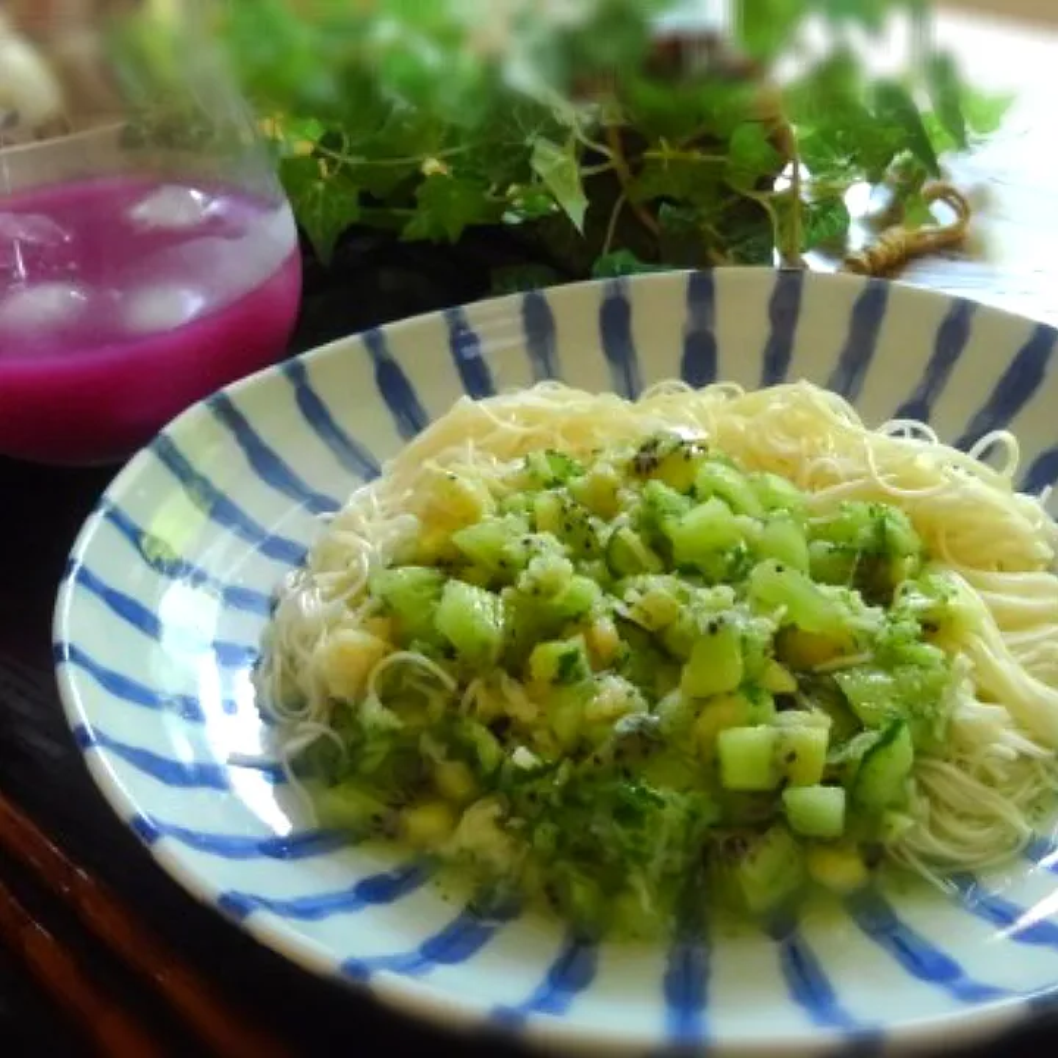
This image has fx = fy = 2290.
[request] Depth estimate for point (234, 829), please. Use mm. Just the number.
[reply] 473
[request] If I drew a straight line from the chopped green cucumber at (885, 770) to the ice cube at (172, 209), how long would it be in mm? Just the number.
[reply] 263
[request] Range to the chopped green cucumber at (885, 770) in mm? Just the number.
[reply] 462
